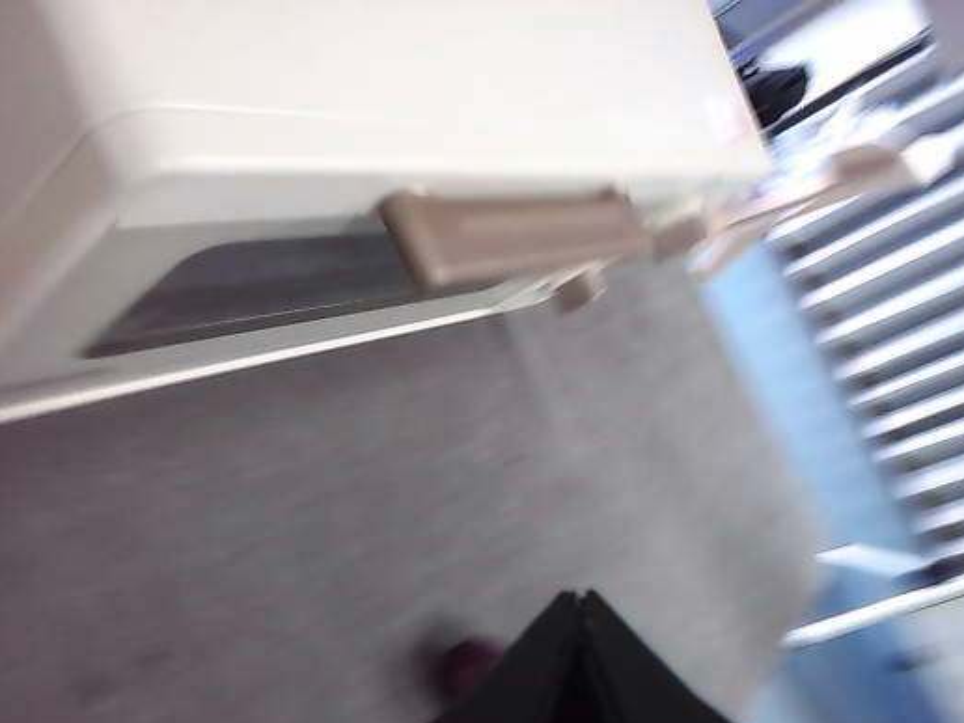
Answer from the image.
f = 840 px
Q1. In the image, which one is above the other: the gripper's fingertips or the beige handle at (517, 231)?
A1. the beige handle at (517, 231)

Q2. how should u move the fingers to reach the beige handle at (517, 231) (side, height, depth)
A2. 2.0 centimetres left, 4.1 centimetres up, 17.3 centimetres forward

